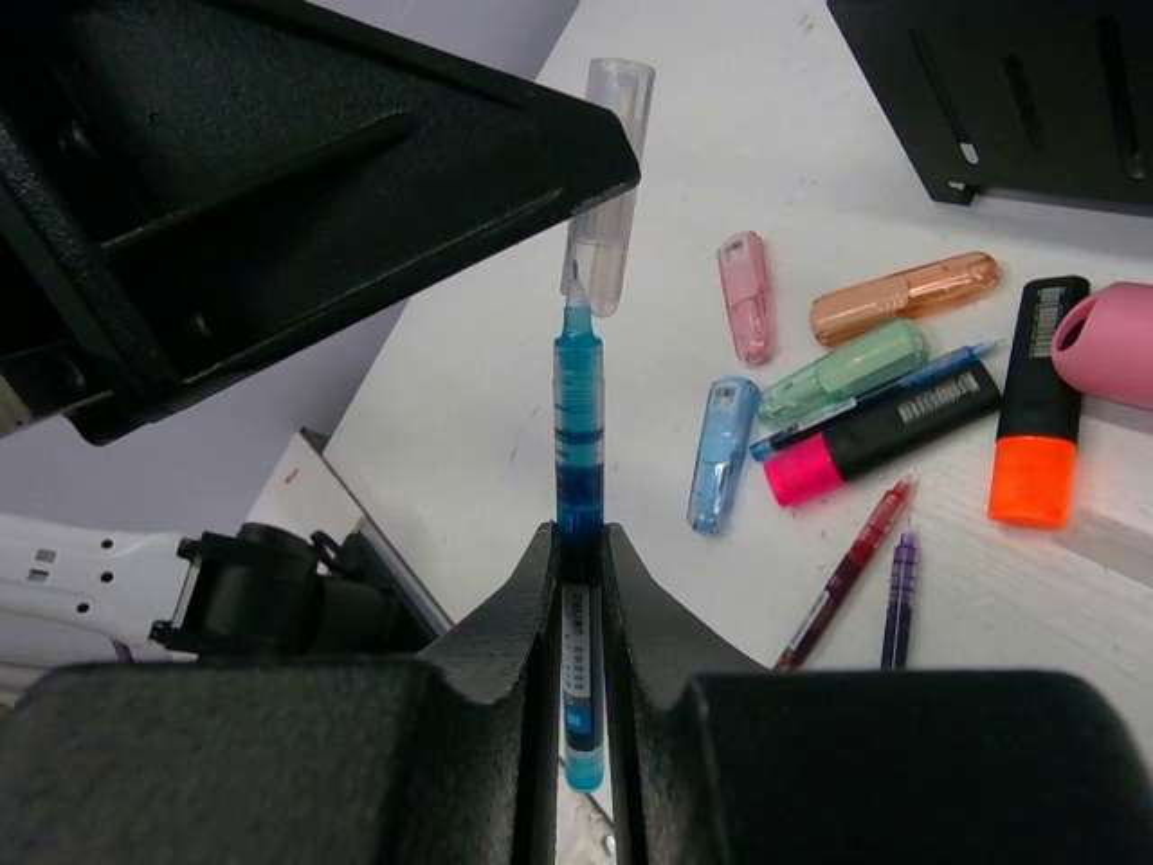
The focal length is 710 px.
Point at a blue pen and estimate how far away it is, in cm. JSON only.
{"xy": [577, 431], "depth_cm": 13.2}
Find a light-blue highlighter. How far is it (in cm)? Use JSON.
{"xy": [723, 449], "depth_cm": 36.6}
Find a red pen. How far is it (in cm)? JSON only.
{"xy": [845, 568], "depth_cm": 30.9}
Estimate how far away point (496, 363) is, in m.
0.552
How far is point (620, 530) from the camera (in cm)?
14.3
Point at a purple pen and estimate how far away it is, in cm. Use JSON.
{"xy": [898, 586], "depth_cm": 29.1}
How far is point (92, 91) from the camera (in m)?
0.100
